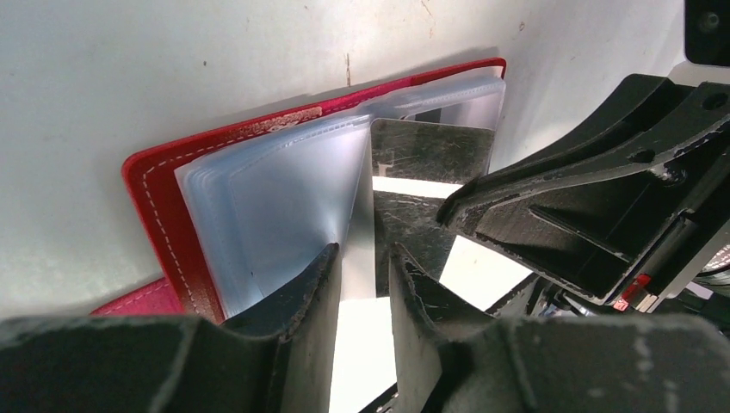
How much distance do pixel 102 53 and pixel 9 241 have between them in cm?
4.7

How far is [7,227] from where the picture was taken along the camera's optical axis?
0.265 ft

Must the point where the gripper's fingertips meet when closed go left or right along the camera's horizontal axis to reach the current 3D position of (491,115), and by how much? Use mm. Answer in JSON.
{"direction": "right", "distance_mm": 56}

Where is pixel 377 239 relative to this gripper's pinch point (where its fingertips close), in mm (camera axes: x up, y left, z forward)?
(4, -6, 7)

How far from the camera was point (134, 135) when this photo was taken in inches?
3.50

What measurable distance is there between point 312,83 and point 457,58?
73 mm

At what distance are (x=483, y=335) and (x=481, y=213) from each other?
0.402ft

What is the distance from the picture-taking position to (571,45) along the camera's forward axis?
218mm

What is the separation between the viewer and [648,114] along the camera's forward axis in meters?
0.168

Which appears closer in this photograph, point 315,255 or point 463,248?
point 315,255

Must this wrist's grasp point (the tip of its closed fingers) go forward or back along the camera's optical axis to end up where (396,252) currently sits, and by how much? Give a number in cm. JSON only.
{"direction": "back", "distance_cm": 1.8}

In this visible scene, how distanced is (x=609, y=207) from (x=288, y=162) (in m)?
0.140

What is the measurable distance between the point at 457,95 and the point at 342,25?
54 mm

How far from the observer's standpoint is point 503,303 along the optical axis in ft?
1.235

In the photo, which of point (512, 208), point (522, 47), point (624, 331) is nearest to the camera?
point (624, 331)

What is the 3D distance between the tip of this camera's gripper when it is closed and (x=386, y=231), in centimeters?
1.5

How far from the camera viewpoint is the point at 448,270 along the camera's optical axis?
0.249 m

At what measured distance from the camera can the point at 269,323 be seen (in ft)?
0.238

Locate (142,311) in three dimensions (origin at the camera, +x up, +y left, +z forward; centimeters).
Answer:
(-3.0, 6.6, 10.8)

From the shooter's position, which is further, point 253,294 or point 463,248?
point 463,248

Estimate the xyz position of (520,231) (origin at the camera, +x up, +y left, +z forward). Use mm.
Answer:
(-10, -67, 161)

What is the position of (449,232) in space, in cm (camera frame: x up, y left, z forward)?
(-1.2, -3.9, 17.3)

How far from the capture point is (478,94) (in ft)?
0.491

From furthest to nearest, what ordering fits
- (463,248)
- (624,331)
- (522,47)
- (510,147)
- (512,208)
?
(463,248), (510,147), (522,47), (512,208), (624,331)

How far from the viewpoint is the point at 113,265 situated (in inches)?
3.92

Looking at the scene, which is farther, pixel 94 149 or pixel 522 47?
pixel 522 47

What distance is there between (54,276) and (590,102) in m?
0.328
